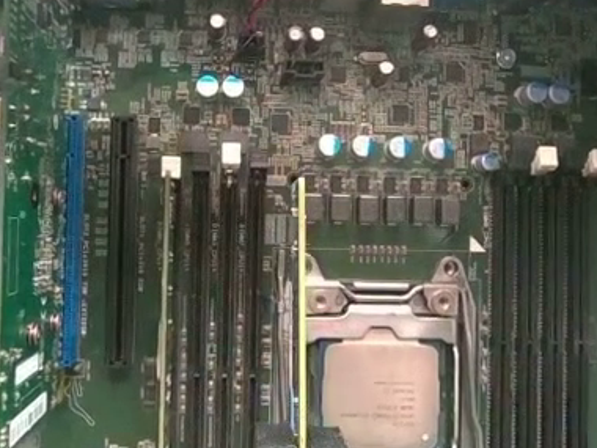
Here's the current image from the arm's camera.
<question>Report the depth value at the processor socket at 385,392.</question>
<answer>The processor socket at 385,392 sits about 231 mm away.</answer>
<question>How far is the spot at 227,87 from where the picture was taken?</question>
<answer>I'd say 224 mm.</answer>
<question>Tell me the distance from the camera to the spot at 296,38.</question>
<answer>Close to 224 mm.</answer>
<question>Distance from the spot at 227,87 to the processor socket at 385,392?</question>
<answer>About 125 mm.</answer>
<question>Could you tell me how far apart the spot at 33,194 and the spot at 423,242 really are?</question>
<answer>140 mm or so.</answer>
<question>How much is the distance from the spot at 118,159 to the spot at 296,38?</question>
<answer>Best guess: 77 mm.</answer>
